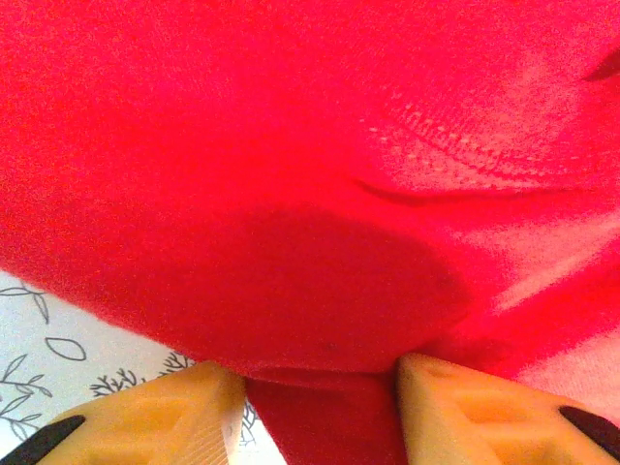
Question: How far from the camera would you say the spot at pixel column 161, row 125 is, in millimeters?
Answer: 78 millimeters

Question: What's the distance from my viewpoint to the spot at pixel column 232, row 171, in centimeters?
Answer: 8.0 centimeters

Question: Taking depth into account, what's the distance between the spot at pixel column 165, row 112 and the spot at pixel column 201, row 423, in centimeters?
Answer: 6.0 centimeters

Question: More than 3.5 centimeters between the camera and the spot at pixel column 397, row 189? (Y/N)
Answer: Y

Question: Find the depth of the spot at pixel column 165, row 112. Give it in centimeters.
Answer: 7.7 centimeters

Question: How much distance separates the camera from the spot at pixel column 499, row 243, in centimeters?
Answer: 8.3 centimeters

